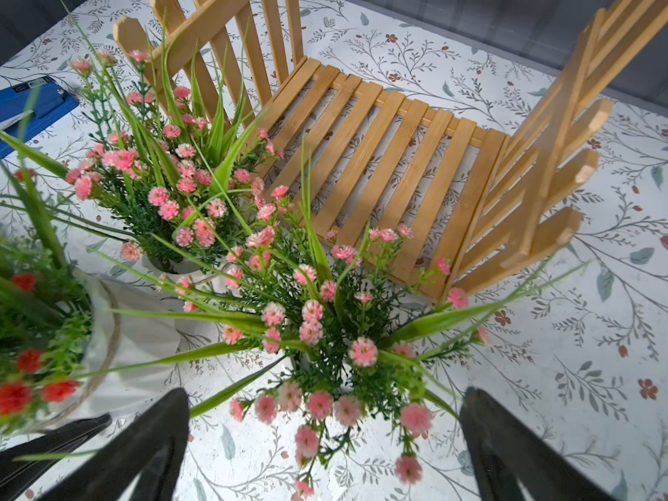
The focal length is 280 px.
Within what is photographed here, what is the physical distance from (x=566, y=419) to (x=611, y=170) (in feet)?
0.91

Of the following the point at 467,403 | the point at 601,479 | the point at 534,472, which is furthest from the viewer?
the point at 601,479

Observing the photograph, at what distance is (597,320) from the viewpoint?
0.913ft

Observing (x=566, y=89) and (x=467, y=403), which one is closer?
(x=467, y=403)

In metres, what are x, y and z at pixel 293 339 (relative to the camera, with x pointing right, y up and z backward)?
(-0.020, -0.039, -0.135)

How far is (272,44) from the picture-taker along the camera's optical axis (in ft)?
1.07

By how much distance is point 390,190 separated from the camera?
33.3 cm

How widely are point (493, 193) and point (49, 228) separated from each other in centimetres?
35.8

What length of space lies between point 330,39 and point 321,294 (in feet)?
1.41

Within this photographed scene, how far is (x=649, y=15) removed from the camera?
0.15 meters

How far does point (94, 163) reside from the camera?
166 millimetres

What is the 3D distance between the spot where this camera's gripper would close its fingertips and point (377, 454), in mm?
192

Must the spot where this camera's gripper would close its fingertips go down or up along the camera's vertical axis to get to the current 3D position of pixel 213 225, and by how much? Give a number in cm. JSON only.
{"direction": "up", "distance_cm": 6.4}

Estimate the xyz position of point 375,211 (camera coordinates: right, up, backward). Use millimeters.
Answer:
(47, 42, -322)

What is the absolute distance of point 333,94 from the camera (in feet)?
1.26

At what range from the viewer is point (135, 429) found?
0.07 m

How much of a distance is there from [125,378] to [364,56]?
0.46 metres

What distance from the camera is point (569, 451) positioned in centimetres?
24.3

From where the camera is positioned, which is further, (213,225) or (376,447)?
(376,447)

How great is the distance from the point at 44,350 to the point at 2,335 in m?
0.02

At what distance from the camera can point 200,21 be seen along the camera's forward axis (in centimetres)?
22.9

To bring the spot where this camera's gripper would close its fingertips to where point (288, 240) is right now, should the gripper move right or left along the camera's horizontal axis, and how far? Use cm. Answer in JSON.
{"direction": "left", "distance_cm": 2.7}

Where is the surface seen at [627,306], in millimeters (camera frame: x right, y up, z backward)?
(292, -52, -282)

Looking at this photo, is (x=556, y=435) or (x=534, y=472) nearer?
(x=534, y=472)

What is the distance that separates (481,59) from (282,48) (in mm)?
290

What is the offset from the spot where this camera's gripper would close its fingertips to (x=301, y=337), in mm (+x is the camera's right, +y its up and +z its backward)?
(-14, 14, -29)

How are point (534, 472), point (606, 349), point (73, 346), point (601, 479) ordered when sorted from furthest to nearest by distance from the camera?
1. point (606, 349)
2. point (601, 479)
3. point (73, 346)
4. point (534, 472)
